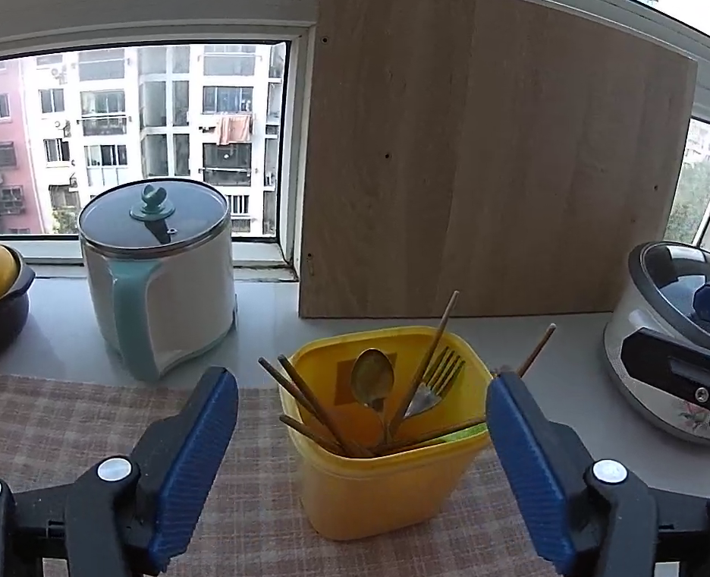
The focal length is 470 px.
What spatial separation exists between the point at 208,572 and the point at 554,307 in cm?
55.4

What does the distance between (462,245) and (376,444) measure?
0.30m

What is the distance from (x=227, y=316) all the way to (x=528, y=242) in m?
0.39

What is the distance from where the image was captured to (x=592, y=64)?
1.570ft

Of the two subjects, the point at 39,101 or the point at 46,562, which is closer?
the point at 46,562

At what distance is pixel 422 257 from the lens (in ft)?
1.85

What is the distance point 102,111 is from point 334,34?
1.090 feet

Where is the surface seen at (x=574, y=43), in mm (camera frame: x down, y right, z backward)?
(-292, 267, -464)

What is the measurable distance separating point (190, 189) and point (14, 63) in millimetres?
332

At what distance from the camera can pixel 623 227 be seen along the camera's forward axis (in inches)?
23.32

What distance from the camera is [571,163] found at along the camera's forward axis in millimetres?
536

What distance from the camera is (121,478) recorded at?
0.07 m

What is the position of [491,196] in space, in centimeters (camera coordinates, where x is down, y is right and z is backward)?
(-11.0, 16.4, -54.0)

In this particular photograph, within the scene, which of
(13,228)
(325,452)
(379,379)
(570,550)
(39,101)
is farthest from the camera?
(13,228)

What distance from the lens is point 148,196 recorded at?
432mm

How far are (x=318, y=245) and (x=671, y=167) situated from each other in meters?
0.53

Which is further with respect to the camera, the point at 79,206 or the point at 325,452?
the point at 79,206

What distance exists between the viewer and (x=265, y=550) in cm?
32.8

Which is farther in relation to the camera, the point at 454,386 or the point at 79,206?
the point at 79,206

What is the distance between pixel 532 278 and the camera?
0.60m

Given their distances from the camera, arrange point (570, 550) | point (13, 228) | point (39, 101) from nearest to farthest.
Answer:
point (570, 550) → point (39, 101) → point (13, 228)

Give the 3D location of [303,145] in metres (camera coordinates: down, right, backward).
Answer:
(-0.163, -0.059, -0.514)

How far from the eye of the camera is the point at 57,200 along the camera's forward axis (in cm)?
58.1
